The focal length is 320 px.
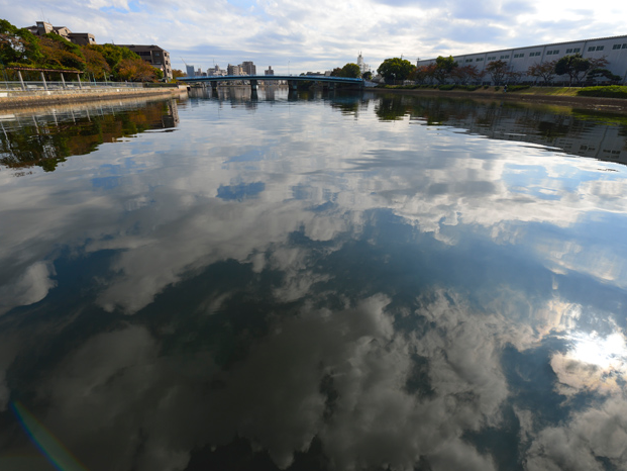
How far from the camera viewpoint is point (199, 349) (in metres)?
3.78

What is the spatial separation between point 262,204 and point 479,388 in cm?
615

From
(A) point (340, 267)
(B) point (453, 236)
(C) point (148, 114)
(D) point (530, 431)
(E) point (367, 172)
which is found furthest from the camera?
(C) point (148, 114)

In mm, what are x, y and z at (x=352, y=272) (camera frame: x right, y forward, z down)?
(654, 5334, 616)

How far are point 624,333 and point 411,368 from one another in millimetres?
3081

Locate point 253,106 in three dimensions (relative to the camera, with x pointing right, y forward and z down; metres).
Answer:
(-10.13, 53.47, -21.79)

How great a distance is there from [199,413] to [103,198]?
762 cm

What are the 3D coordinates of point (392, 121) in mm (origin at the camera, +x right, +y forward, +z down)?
(7165, 29135, -10394)

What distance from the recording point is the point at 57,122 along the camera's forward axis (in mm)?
24470

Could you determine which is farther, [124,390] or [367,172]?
[367,172]

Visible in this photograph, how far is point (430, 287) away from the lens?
502 centimetres

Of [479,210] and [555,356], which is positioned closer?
[555,356]

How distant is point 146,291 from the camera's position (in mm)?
4809

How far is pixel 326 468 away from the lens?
2.71m

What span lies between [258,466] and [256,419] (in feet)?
1.32

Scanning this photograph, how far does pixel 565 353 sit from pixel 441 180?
7537mm

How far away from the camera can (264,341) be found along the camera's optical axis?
3.90 metres

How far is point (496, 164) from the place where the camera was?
43.1ft

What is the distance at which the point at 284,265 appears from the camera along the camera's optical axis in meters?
5.51

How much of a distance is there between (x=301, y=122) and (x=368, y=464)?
2767cm

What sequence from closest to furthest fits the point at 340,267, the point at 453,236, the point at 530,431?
the point at 530,431, the point at 340,267, the point at 453,236

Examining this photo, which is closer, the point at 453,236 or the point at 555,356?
the point at 555,356

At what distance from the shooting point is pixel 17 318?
421 cm
